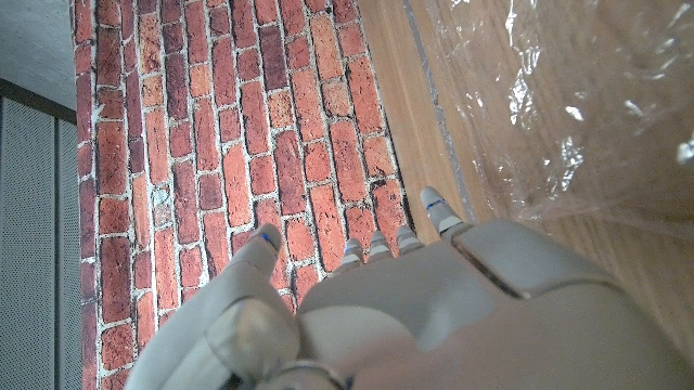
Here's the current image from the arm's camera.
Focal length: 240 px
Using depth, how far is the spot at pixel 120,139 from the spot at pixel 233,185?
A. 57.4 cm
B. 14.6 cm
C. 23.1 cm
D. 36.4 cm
D.

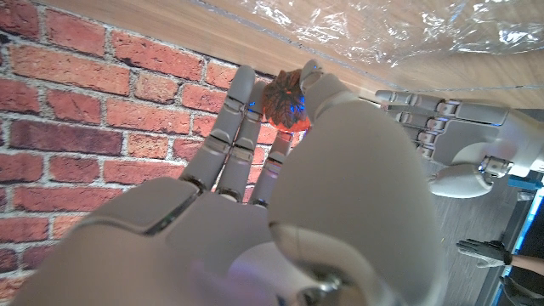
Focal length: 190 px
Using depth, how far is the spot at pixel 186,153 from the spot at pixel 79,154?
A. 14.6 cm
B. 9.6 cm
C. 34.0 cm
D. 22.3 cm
D.

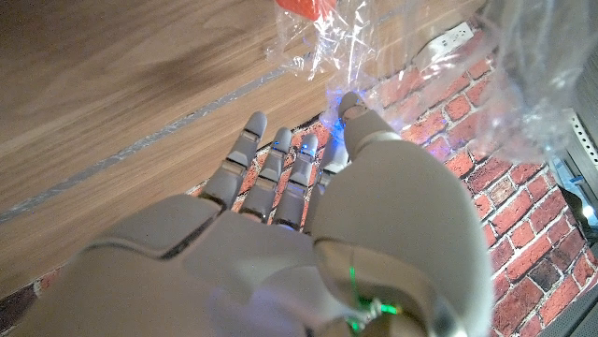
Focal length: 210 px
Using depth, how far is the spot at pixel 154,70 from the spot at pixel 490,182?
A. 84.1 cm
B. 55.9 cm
A.

